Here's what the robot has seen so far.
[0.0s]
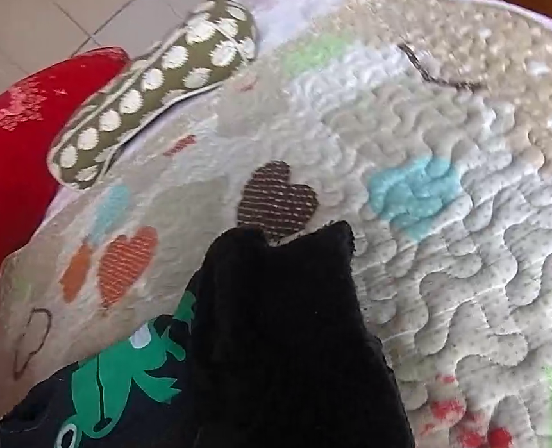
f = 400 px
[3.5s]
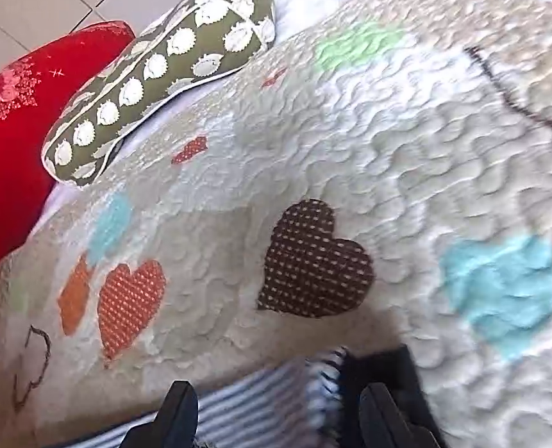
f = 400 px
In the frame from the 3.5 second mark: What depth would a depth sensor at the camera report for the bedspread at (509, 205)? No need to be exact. 159 millimeters
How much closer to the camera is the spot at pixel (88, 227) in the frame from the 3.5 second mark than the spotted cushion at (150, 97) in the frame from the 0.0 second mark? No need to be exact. 91 millimeters
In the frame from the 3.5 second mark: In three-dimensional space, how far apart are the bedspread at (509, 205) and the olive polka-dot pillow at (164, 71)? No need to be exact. 418 millimeters
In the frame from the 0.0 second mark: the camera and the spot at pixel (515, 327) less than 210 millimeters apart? yes
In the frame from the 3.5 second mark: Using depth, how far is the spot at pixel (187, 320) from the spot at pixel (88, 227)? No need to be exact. 271 millimeters
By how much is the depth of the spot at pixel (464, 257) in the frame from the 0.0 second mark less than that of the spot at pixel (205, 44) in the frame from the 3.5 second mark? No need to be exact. 253 millimeters
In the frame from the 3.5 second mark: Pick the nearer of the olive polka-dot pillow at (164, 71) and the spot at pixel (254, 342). the spot at pixel (254, 342)
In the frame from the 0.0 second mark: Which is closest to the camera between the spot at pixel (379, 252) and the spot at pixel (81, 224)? the spot at pixel (379, 252)
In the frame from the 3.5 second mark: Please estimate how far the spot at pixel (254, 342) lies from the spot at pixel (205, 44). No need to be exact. 353 millimeters
